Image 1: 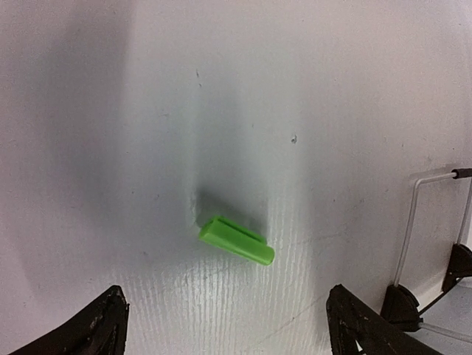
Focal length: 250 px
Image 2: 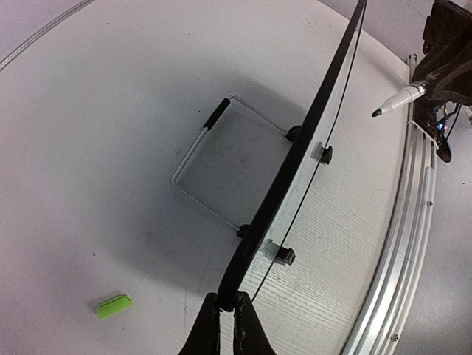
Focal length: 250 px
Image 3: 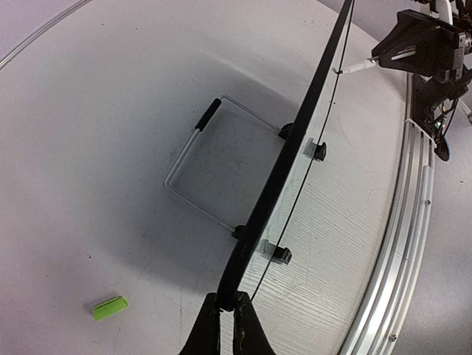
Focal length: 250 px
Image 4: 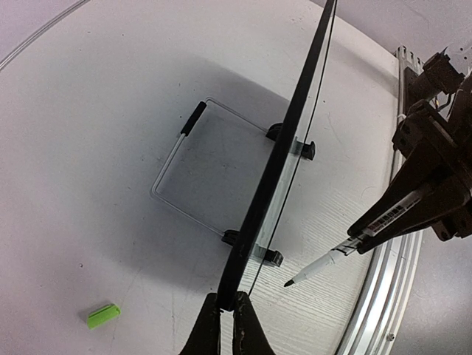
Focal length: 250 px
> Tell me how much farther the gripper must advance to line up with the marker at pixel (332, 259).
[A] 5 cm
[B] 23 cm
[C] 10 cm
[A]
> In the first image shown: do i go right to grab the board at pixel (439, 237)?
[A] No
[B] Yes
[B]
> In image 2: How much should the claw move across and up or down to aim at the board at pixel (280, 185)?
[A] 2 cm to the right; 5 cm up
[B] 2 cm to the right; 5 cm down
[A]
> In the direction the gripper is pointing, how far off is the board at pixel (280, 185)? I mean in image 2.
1 cm.
